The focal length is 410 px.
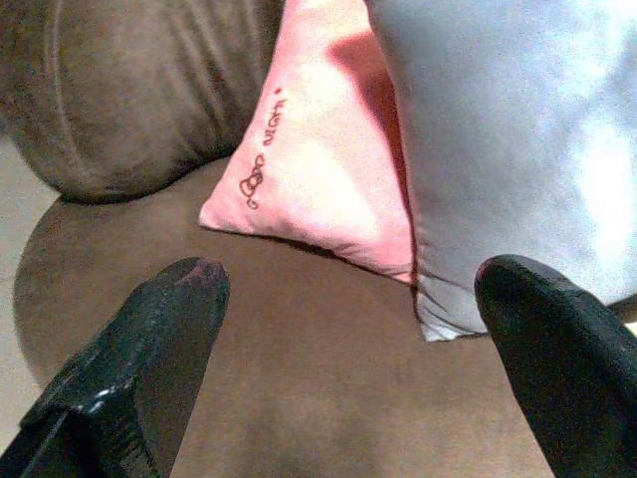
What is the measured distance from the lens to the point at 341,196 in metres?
0.448

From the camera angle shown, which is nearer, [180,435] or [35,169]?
[180,435]

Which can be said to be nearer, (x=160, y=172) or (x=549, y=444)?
(x=549, y=444)

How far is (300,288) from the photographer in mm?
465

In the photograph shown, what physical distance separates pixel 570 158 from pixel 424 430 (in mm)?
281

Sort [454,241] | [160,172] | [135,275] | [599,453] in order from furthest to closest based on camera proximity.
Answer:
[160,172] > [135,275] > [454,241] > [599,453]

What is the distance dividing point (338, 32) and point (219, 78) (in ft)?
0.611

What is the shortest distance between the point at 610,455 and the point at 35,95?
0.532m

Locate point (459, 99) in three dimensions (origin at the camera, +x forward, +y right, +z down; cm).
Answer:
(30.2, 10.2, -10.5)

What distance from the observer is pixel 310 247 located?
50.9 cm

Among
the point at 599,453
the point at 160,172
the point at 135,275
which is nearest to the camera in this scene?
the point at 599,453

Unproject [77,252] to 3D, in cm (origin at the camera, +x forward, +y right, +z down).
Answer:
(47.5, -28.7, 1.4)

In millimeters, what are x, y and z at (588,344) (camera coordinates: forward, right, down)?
(66, 43, 17)

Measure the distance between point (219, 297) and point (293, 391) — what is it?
32.9cm

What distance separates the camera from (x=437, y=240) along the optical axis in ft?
1.359

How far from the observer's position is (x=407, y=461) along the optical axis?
15.19 inches

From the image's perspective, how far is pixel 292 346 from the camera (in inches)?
16.58

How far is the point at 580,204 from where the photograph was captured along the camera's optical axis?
32.1cm

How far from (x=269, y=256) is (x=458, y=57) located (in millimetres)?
298

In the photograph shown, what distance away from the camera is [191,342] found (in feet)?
0.263

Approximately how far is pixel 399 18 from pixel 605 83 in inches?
6.02

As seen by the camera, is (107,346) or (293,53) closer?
(107,346)

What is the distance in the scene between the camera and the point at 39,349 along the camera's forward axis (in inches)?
16.45
